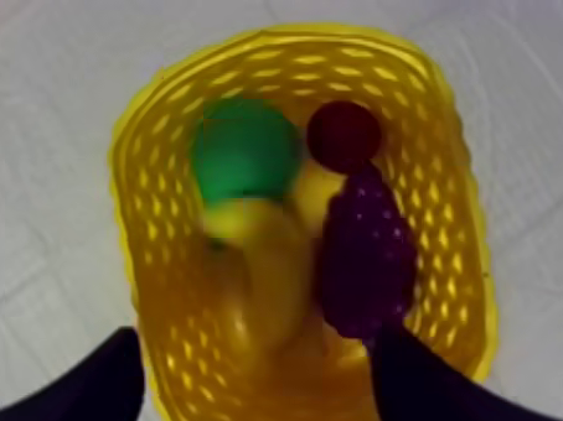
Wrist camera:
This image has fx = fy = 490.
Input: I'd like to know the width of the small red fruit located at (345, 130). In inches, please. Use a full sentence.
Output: The width of the small red fruit located at (345, 130) is 1.9 in.
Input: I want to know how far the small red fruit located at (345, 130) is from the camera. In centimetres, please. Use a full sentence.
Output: The distance between the lens and the small red fruit located at (345, 130) is 29.7 cm.
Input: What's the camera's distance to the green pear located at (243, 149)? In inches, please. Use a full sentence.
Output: The distance from the camera to the green pear located at (243, 149) is 10.8 in.
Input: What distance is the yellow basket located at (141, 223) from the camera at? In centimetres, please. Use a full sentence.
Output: The z-distance from the camera to the yellow basket located at (141, 223) is 24.0 cm.
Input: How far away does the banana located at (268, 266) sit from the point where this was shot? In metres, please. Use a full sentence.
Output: From the lens, the banana located at (268, 266) is about 0.285 m away.
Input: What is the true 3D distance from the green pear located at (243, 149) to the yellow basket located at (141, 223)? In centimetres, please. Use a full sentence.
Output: Measured in 3D, the distance from the green pear located at (243, 149) to the yellow basket located at (141, 223) is 7.4 cm.
